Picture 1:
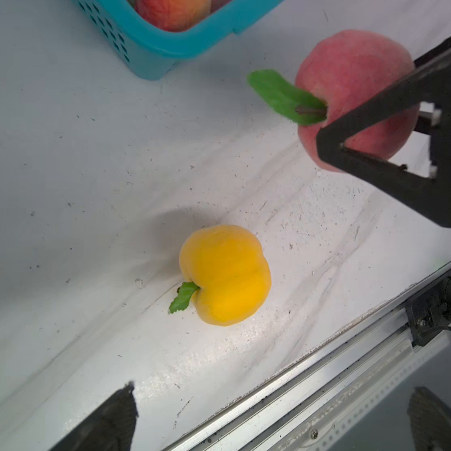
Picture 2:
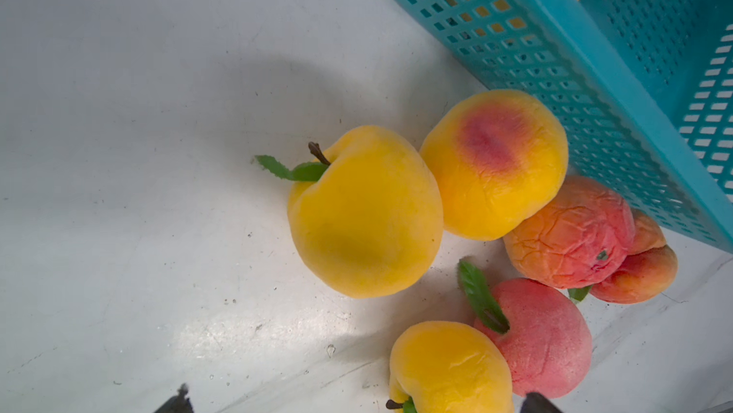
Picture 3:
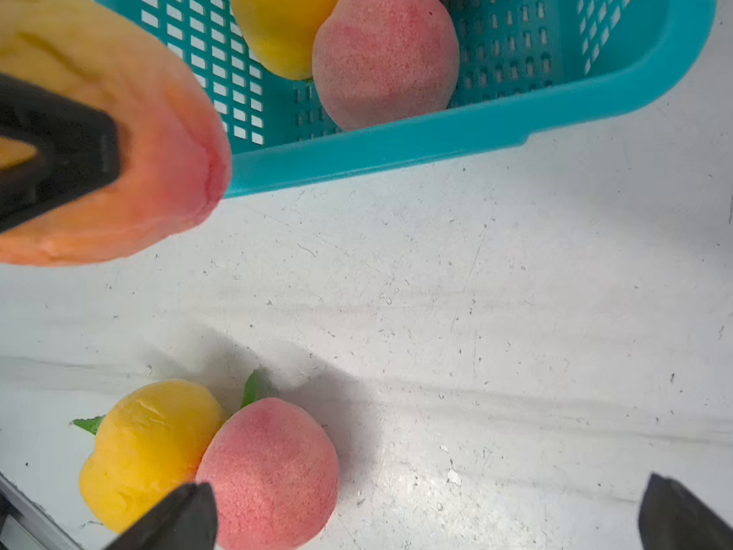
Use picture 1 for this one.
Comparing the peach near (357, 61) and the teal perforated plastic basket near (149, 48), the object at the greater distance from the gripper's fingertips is the teal perforated plastic basket.
